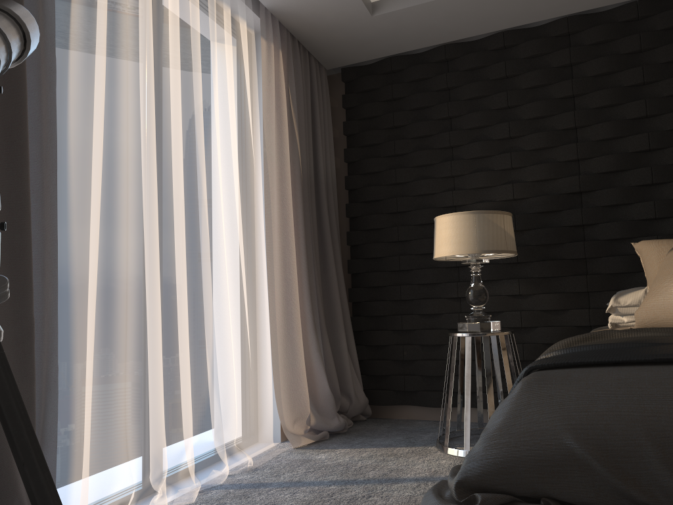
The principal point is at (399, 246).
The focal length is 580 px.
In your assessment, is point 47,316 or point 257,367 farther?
point 257,367

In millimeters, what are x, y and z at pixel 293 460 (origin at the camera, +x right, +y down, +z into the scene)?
(-545, 1089, 2946)

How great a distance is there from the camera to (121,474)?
2.05m

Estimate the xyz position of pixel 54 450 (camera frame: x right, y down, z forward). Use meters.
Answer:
(-0.99, 0.58, 1.66)

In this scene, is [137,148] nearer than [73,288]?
No

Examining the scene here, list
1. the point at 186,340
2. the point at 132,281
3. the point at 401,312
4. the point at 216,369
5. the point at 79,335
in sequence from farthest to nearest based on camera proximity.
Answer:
the point at 401,312, the point at 216,369, the point at 186,340, the point at 132,281, the point at 79,335

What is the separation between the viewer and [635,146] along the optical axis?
3.36 metres

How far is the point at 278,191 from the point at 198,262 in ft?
3.01

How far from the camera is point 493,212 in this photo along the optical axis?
119 inches

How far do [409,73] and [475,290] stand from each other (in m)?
1.70

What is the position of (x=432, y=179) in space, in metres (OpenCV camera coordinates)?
(0.21, -0.45, 3.85)

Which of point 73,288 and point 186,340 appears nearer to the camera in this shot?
point 73,288

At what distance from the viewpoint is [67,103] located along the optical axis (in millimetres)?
1938

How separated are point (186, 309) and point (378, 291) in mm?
1753

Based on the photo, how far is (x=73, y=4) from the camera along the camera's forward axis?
2.01 metres

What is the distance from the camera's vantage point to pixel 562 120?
354cm

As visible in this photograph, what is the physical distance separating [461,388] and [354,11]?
2287 mm

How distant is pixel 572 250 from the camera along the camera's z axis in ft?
11.3

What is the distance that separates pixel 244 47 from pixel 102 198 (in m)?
1.35

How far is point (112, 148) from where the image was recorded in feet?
6.94

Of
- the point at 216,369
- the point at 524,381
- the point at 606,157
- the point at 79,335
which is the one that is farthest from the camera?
the point at 606,157

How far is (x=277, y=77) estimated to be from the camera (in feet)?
11.3

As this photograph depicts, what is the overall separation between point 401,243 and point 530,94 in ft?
4.19
